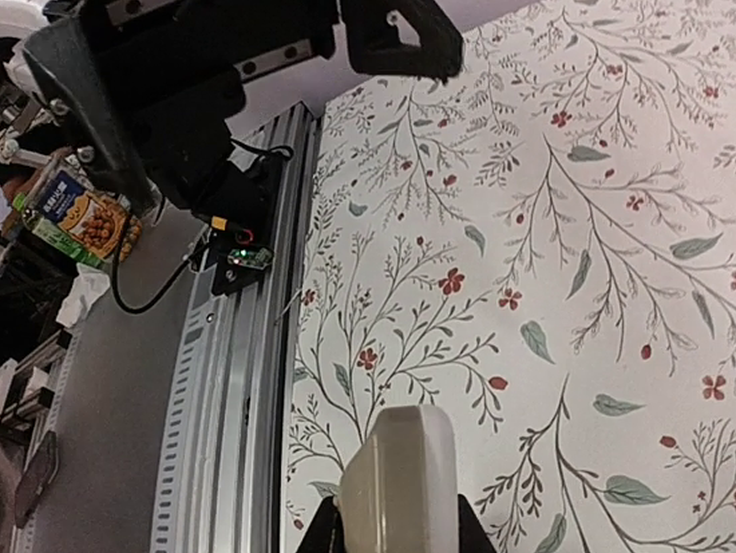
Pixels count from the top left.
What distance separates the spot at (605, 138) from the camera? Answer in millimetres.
291
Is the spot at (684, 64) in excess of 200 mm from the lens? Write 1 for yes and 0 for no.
1
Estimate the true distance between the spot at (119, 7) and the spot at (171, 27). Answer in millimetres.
23
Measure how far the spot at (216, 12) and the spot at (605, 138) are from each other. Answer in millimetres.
272
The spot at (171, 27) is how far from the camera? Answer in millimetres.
145
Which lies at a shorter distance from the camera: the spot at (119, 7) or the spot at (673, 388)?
spot at (119, 7)
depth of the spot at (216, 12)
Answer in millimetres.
150
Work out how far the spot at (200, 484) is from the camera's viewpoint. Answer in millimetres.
327
